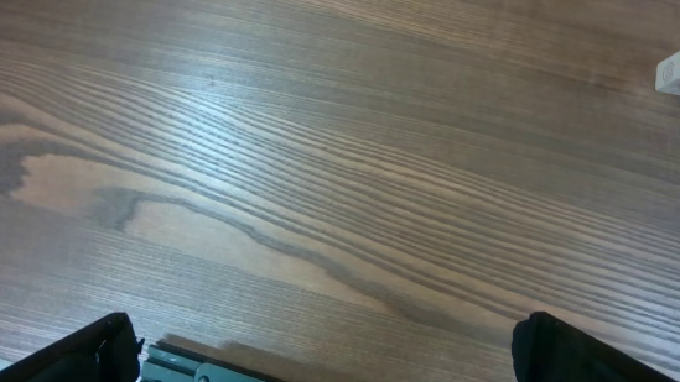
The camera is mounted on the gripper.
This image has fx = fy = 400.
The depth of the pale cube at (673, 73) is 14.5 inches.
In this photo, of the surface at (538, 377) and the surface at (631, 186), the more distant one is the surface at (631, 186).
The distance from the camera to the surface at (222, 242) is 14.6 inches.
